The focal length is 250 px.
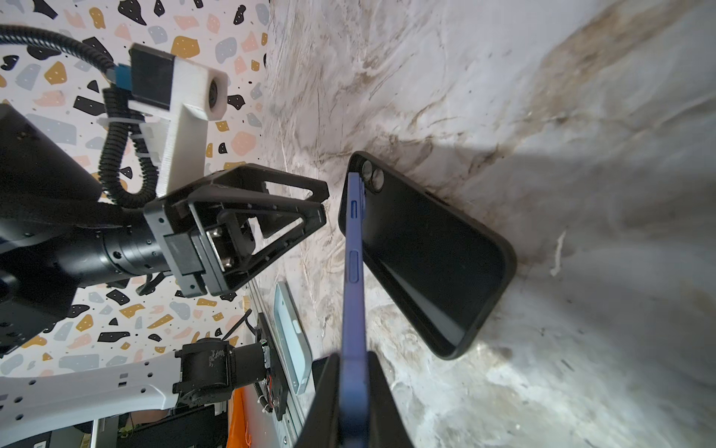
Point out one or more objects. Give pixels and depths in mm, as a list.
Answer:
- black case (426, 264): 155 mm
- blue phone (353, 270): 98 mm

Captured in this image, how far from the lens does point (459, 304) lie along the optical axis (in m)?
0.134

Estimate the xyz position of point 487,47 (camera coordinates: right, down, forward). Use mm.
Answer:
(69, -84, 129)

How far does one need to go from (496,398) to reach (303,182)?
188 mm

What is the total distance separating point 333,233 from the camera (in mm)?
271

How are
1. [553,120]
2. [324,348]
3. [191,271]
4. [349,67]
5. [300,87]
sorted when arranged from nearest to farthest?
[553,120]
[191,271]
[349,67]
[324,348]
[300,87]

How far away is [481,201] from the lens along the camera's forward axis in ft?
0.429

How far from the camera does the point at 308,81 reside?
0.339 metres

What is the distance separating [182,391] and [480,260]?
0.449m

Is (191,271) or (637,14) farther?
(191,271)

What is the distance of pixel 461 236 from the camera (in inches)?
5.29

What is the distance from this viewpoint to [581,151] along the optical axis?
0.318 feet

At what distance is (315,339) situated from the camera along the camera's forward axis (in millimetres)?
309

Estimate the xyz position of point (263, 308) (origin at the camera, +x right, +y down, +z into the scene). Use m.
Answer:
(-0.201, 0.180, 0.555)

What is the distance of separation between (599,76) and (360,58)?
185 millimetres

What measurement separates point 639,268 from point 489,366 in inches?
2.89

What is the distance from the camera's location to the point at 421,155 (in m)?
0.166

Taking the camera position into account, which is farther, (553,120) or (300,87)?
(300,87)
